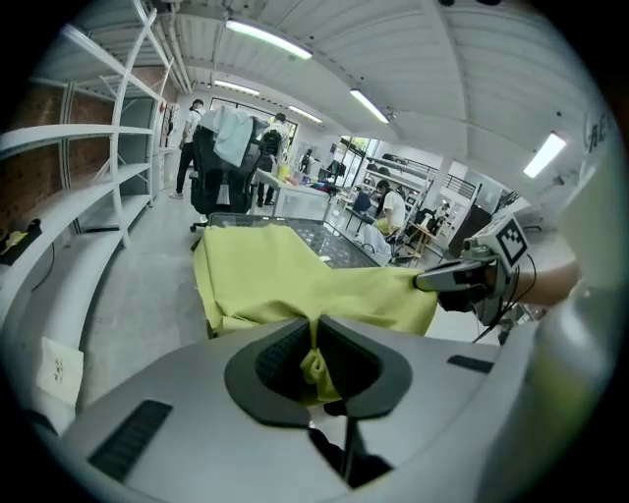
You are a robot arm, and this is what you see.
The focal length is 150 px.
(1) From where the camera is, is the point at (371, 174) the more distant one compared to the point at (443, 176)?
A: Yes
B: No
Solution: A: Yes
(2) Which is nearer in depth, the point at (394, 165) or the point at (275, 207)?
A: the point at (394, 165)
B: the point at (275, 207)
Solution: B: the point at (275, 207)
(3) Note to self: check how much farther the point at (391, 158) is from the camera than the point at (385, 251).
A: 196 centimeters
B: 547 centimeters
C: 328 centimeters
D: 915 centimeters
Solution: A: 196 centimeters
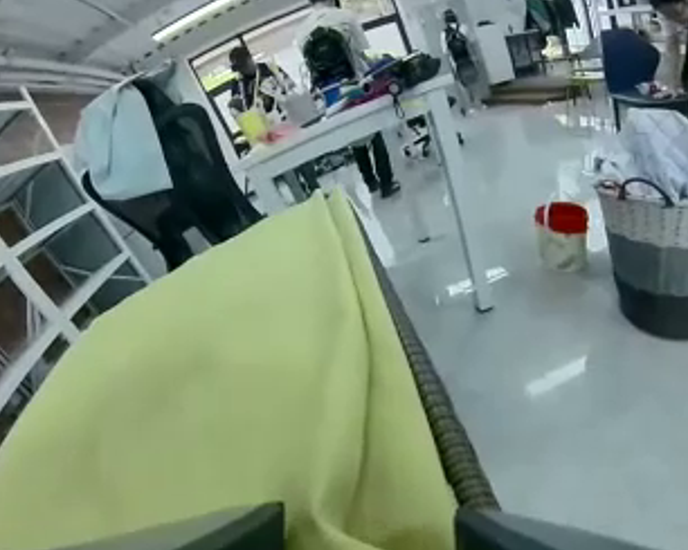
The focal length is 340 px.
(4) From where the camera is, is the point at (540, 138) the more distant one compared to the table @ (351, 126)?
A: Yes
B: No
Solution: A: Yes
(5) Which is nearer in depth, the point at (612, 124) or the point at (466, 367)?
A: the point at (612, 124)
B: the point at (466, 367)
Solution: B: the point at (466, 367)
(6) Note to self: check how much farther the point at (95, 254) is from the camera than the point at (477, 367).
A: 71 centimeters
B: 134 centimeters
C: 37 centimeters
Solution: B: 134 centimeters
